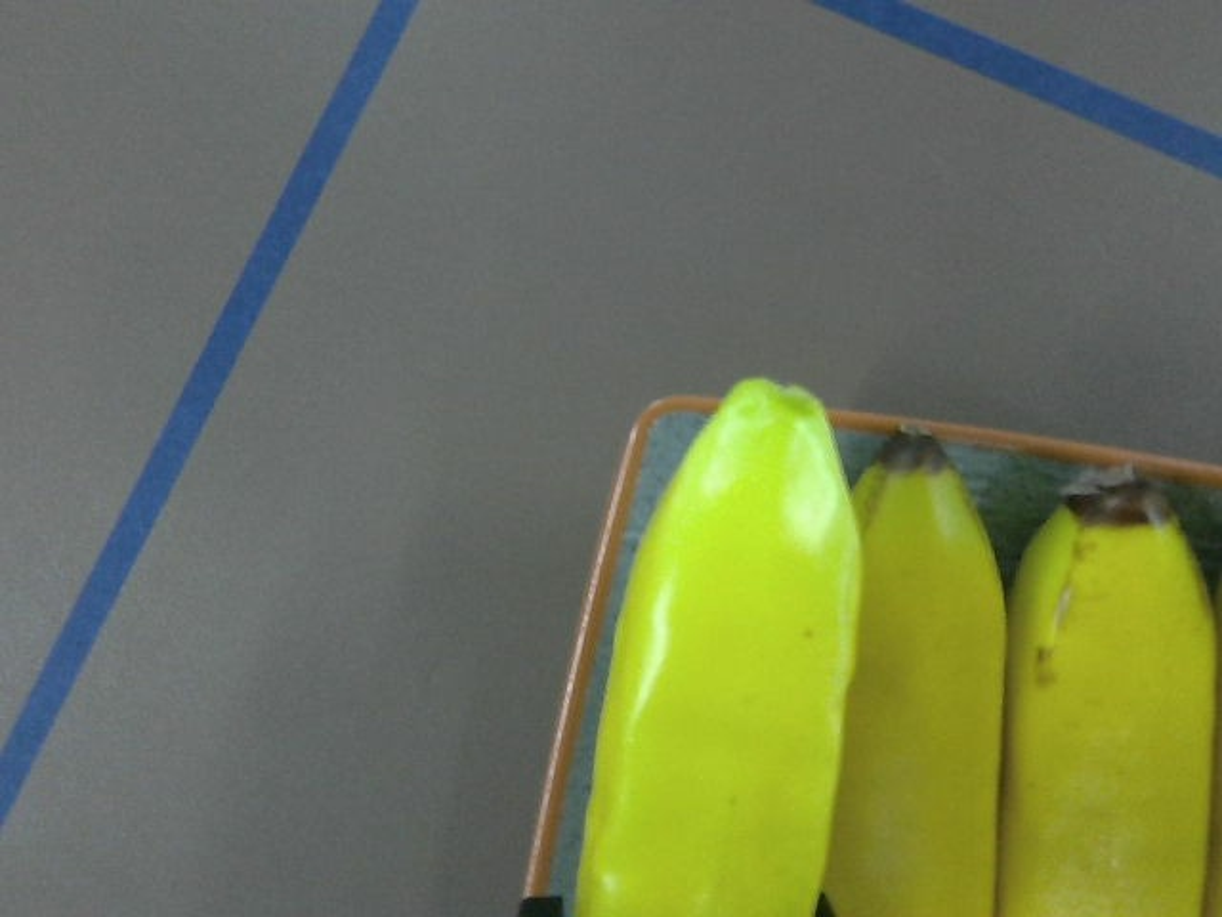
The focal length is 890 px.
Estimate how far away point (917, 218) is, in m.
0.236
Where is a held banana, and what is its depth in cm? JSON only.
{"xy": [715, 650], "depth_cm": 11.8}
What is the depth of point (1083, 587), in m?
0.157
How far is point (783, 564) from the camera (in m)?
0.118
